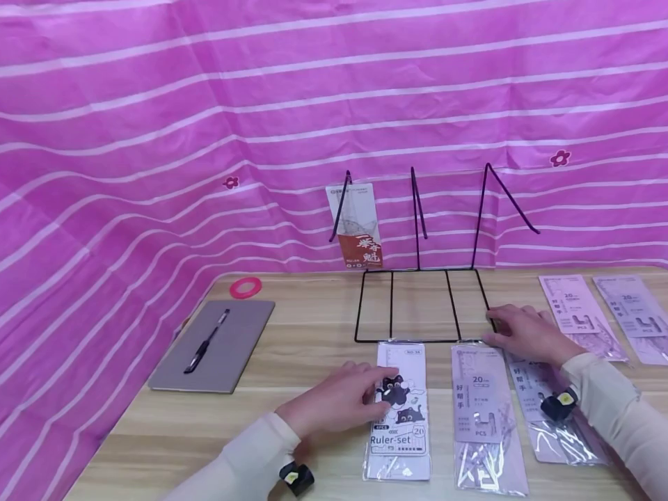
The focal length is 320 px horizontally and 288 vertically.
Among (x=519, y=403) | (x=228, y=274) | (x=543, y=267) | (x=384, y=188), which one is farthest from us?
(x=228, y=274)

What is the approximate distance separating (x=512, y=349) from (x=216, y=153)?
59.8cm

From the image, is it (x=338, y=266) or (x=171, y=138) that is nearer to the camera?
(x=171, y=138)

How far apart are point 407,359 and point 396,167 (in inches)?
14.46

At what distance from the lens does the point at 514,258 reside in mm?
656

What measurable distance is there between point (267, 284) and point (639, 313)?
29.31 inches

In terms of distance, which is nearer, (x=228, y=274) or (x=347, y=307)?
(x=347, y=307)

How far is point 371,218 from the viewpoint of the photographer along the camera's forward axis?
591 millimetres

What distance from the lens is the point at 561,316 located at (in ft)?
1.78

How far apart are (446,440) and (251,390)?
12.16 inches

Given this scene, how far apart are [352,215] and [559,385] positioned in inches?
17.47

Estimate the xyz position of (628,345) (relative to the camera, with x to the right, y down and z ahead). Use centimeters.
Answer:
(48.7, 17.5, 47.6)

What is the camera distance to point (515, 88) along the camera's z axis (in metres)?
0.46

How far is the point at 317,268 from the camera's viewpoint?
2.478 ft

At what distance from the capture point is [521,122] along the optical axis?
48.1cm

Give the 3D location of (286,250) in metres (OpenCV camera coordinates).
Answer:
(-0.104, -0.001, 0.741)

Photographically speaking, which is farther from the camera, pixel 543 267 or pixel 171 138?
pixel 543 267

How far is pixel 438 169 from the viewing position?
54.6cm

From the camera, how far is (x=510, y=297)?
0.61 m

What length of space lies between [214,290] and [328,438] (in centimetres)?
44.7

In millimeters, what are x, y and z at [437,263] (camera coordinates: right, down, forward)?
(231, 32, 702)

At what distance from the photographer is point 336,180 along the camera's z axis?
22.21 inches

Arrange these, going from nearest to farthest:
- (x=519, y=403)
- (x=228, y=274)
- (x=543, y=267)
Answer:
(x=519, y=403) < (x=543, y=267) < (x=228, y=274)
